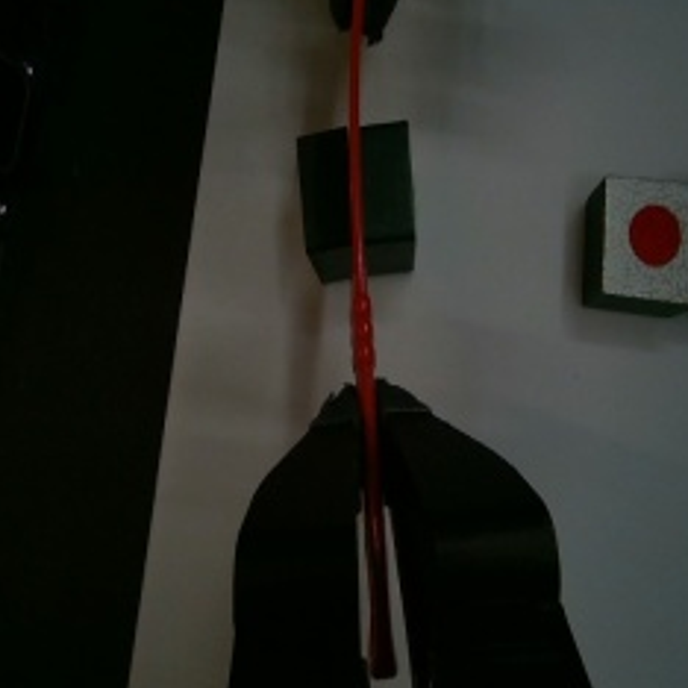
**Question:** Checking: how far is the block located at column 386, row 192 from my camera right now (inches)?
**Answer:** 5.8

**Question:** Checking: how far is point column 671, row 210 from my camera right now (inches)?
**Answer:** 5.8

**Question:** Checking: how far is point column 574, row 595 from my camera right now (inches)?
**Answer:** 6.3

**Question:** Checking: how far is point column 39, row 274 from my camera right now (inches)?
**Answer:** 7.6

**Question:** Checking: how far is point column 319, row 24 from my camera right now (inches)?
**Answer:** 7.6

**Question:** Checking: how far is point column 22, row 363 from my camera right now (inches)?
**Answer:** 7.5

